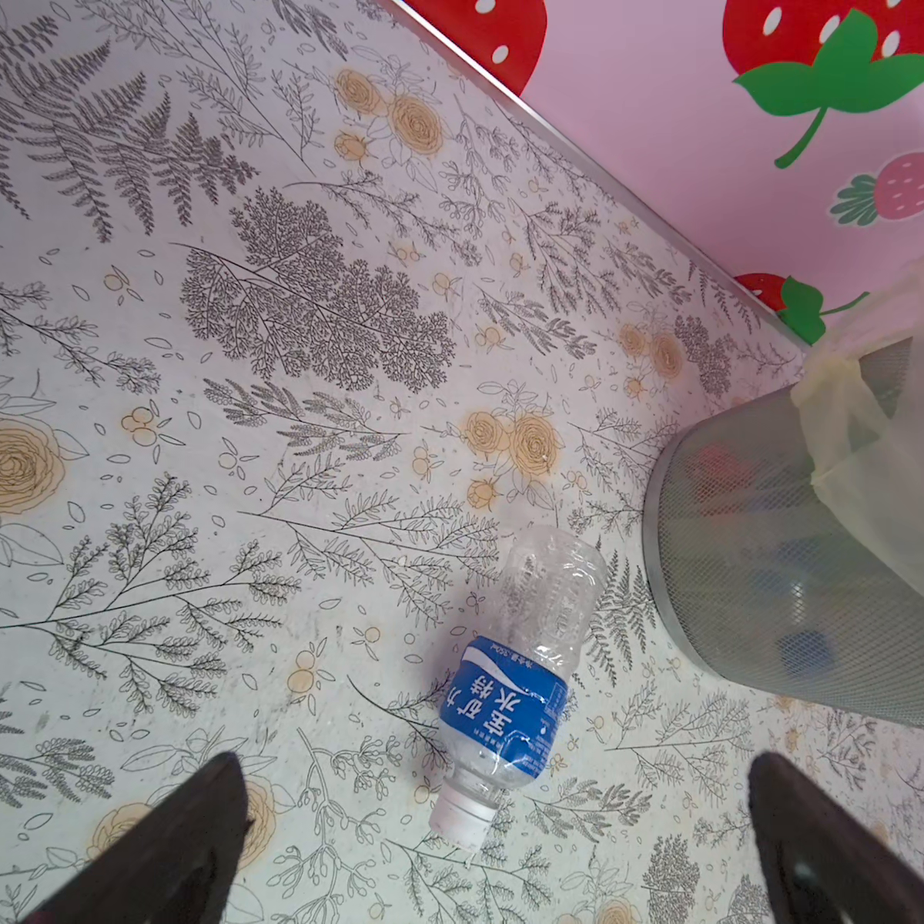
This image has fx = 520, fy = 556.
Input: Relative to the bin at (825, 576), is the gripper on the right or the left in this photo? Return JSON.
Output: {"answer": "left"}
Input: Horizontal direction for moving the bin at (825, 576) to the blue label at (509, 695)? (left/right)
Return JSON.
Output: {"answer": "left"}
